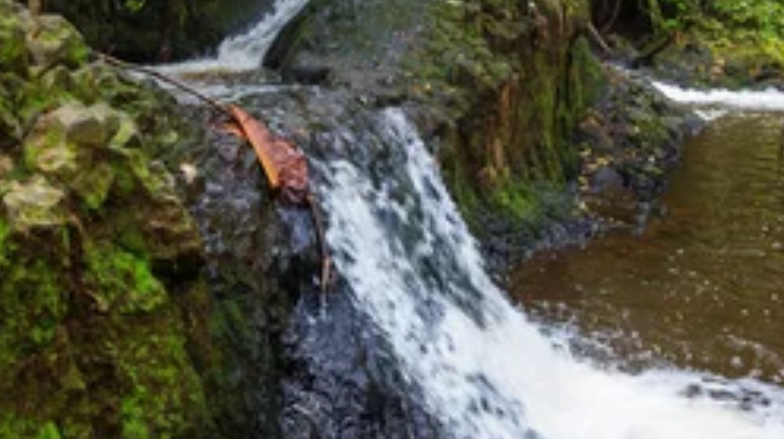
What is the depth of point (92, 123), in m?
2.43
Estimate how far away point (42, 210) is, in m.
2.14
